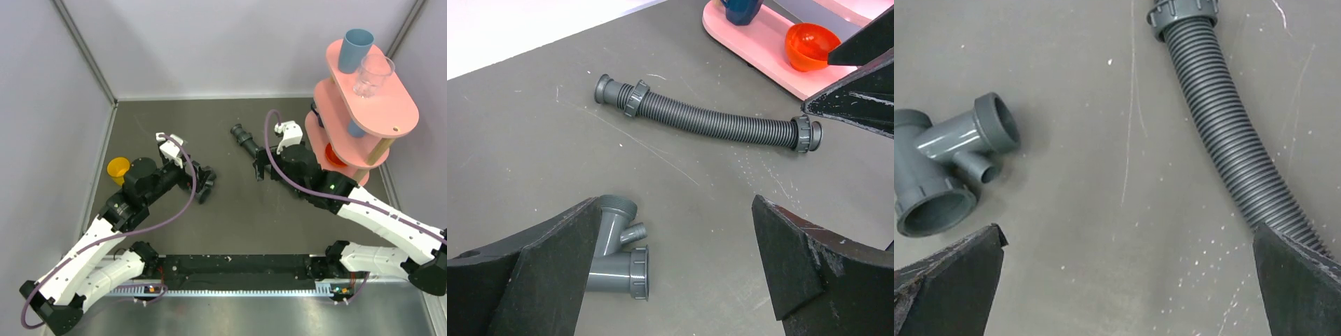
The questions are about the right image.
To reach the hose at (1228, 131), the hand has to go right.
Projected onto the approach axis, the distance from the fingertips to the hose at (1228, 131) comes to eighteen centimetres.
